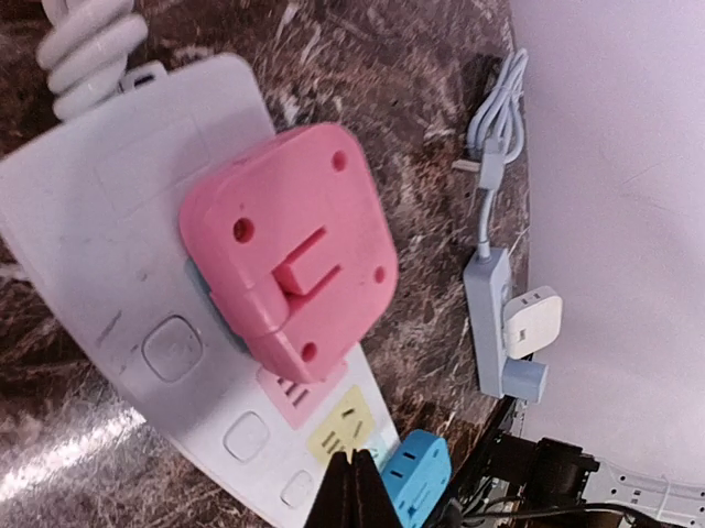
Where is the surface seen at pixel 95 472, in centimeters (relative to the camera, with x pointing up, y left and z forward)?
(-7.1, 8.5, 9.7)

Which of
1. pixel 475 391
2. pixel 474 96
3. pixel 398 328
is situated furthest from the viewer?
pixel 475 391

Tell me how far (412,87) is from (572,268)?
441 mm

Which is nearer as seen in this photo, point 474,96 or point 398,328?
point 398,328

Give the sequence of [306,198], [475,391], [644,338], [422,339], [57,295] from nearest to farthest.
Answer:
1. [57,295]
2. [306,198]
3. [422,339]
4. [475,391]
5. [644,338]

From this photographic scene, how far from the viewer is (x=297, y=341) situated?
0.325ft

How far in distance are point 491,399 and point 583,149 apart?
36.3 cm

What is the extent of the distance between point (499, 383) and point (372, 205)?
1.005 feet

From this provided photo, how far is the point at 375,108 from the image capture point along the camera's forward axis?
187 millimetres

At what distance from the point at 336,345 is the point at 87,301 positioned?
69mm

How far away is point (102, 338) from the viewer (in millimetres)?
74

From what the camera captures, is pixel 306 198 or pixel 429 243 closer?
pixel 306 198

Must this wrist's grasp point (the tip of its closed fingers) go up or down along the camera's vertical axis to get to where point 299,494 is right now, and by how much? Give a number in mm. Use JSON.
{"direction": "down", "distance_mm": 38}

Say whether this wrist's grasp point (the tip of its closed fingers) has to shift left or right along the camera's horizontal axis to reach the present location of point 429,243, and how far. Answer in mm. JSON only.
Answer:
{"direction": "right", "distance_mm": 54}

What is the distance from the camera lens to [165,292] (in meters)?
0.086

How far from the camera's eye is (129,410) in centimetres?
10.7

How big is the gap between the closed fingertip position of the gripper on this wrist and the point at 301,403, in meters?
0.039

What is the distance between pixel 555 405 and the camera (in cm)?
59.6

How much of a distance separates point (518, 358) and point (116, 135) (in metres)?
0.350

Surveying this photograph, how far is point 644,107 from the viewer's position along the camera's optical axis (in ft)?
1.180

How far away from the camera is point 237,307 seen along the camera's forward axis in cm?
8.9

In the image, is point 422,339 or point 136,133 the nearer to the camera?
point 136,133

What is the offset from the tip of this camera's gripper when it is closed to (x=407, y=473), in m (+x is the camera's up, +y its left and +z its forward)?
(-0.054, -0.031, 0.081)

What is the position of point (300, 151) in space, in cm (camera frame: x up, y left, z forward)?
(2.9, 1.1, 9.1)

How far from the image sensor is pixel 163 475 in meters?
0.118

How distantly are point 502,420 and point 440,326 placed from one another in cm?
28.8

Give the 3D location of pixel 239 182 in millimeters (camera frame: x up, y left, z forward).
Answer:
(18, 23, 80)
